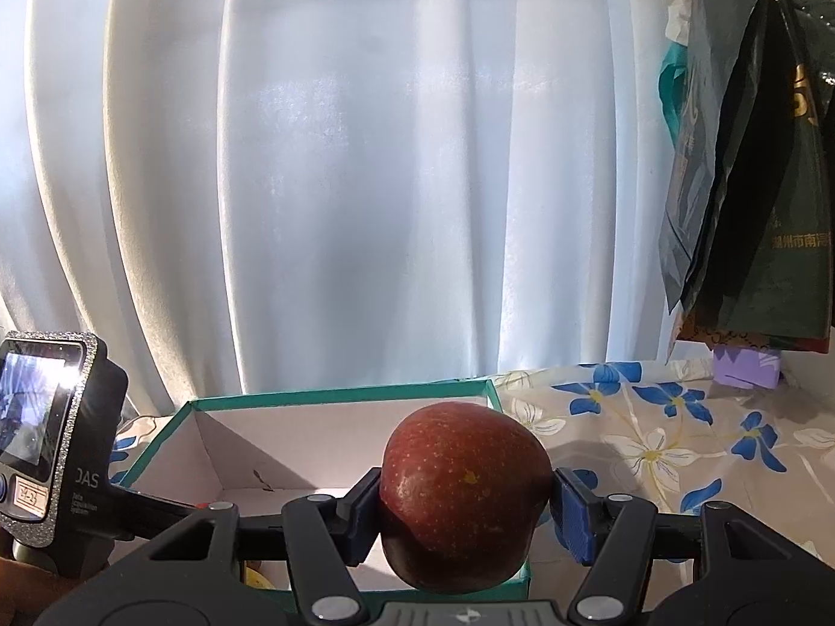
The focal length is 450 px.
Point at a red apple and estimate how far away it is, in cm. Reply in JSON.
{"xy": [465, 497], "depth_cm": 10.8}
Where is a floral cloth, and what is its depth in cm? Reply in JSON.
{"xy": [734, 446], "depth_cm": 42.0}
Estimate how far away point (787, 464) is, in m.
0.39
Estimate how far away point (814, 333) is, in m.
0.29
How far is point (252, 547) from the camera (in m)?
0.08
